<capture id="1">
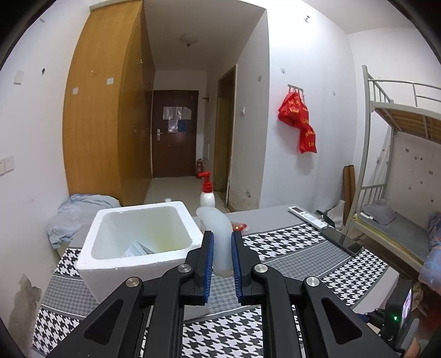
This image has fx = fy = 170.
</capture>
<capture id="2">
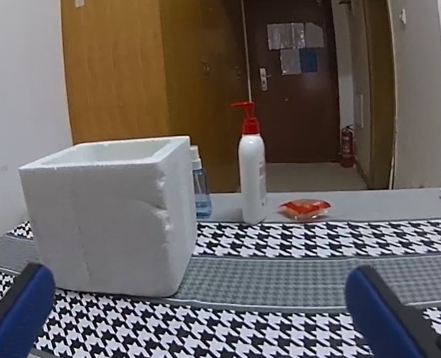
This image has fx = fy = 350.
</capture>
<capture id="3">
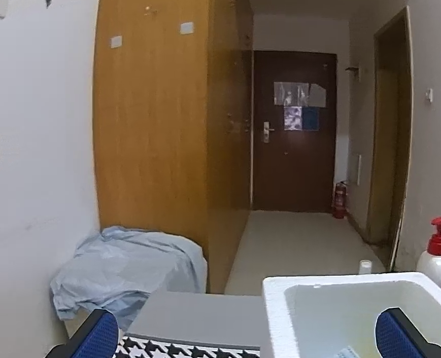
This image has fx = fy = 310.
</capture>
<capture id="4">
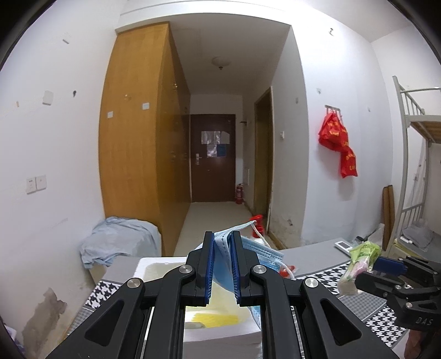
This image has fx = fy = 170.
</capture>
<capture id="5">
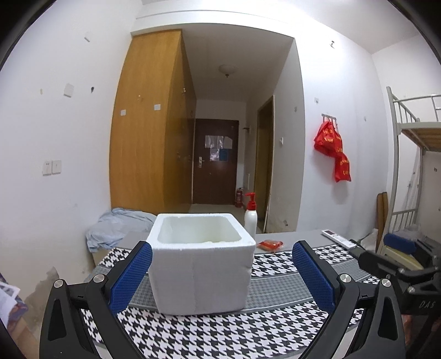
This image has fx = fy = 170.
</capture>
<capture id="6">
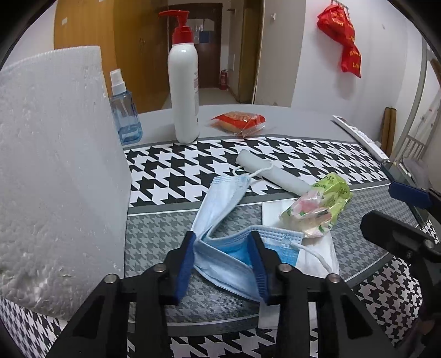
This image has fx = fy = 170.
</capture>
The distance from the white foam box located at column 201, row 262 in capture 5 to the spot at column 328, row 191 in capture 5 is 167 cm.
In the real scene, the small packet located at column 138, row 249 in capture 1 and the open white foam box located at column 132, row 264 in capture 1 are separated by 11 cm, point to point.
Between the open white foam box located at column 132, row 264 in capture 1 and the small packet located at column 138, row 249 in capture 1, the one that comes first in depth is the open white foam box.
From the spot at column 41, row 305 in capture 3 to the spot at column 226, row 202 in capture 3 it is 131 cm.
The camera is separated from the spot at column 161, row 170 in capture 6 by 21 cm.
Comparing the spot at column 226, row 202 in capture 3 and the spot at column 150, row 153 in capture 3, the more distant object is the spot at column 226, row 202 in capture 3.
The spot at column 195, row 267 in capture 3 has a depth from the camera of 137 cm.
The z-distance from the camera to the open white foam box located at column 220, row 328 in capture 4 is 14 cm.
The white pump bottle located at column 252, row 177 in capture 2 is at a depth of 56 cm.
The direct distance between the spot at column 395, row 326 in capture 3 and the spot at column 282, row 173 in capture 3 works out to 388 cm.
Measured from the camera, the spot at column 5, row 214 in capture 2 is 132 cm away.
